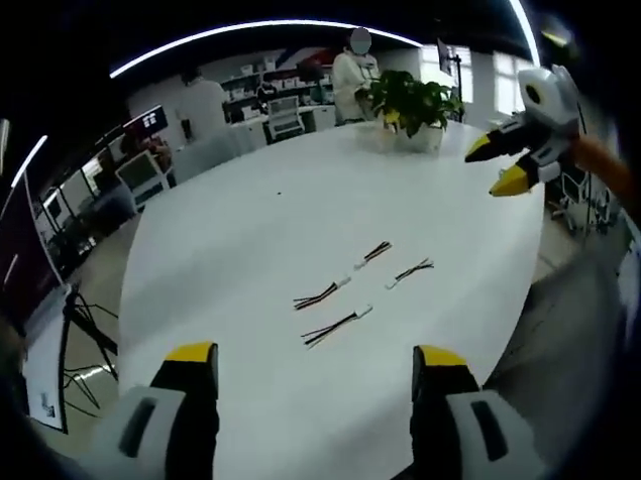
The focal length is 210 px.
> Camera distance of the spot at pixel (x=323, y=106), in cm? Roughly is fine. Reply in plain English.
In camera coordinates, the spot at pixel (x=323, y=106) has a depth of 299 centimetres.
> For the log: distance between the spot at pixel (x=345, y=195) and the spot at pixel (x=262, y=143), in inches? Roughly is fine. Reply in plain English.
The actual distance between the spot at pixel (x=345, y=195) and the spot at pixel (x=262, y=143) is close to 113 inches.
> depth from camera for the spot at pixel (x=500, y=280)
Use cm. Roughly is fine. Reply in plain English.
From the viewpoint of this photo, the spot at pixel (x=500, y=280) is 26 centimetres away.
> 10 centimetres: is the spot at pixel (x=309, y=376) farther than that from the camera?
Yes.
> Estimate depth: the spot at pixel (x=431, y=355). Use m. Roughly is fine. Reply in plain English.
In this image, the depth of the spot at pixel (x=431, y=355) is roughly 0.09 metres.
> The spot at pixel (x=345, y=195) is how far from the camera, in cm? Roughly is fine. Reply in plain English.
Along the camera's viewing axis, the spot at pixel (x=345, y=195) is 51 centimetres out.
